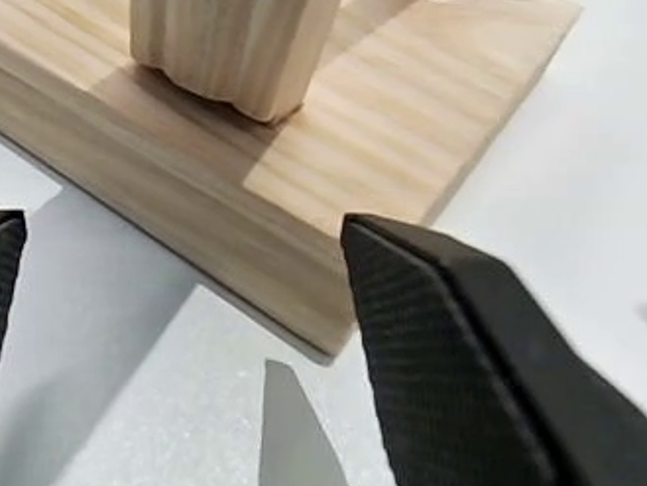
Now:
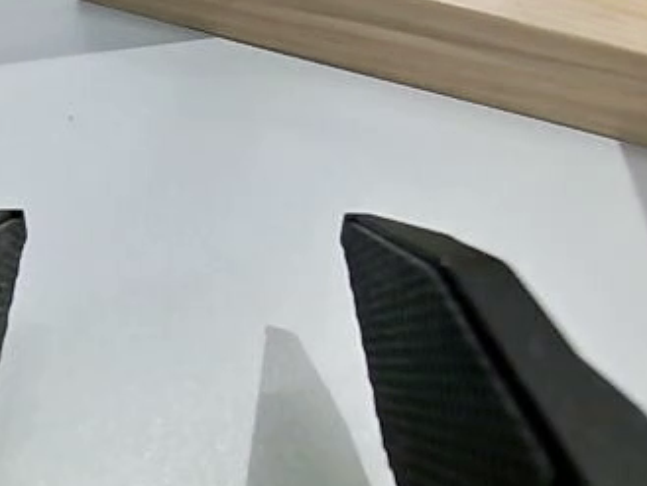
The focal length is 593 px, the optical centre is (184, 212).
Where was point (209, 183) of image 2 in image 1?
out of view
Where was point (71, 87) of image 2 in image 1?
out of view
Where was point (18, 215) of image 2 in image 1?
on the gripper
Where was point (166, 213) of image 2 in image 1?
out of view
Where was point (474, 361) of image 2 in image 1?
on the gripper
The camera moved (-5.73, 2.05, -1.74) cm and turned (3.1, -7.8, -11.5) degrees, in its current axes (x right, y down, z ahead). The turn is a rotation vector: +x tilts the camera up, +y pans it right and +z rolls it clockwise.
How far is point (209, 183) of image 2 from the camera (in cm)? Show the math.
In image 1: out of view, so can't triangulate
Estimated depth ≈ 14.0 cm
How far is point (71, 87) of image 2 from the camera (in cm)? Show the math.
In image 1: out of view, so can't triangulate
Estimated depth ≈ 16.0 cm
